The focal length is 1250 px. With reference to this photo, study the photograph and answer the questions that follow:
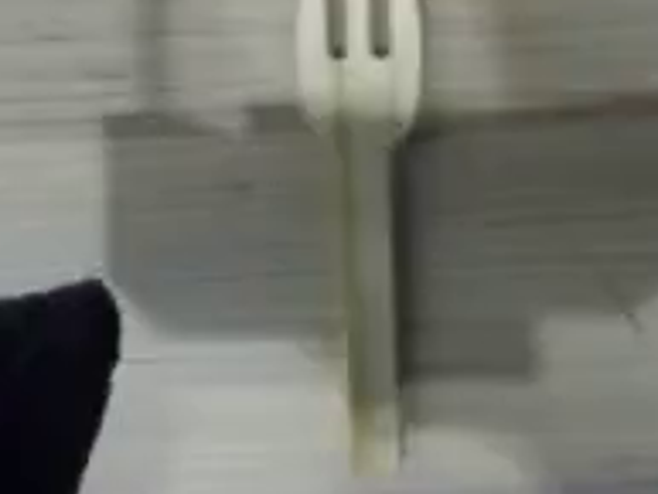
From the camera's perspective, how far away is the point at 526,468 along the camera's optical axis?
0.278 metres

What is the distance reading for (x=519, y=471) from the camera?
0.913 ft

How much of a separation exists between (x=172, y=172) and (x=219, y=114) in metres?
0.017

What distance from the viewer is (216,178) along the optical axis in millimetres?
264

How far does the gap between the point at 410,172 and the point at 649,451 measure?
0.270 ft

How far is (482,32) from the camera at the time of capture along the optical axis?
24.6 centimetres

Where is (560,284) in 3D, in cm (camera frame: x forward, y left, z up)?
(26.2, -4.9, -0.8)

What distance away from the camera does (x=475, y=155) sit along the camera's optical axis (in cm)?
25.4

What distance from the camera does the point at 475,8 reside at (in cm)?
24.4

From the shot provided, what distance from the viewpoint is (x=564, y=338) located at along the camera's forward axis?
266 millimetres

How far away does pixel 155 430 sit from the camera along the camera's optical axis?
286 millimetres

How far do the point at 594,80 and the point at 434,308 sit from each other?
59mm

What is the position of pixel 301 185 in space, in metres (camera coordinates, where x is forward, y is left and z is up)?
(0.262, 0.006, 0.013)

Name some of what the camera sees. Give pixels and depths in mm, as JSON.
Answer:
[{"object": "wooden fork", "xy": [359, 175], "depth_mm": 257}]

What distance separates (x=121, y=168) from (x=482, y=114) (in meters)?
0.077
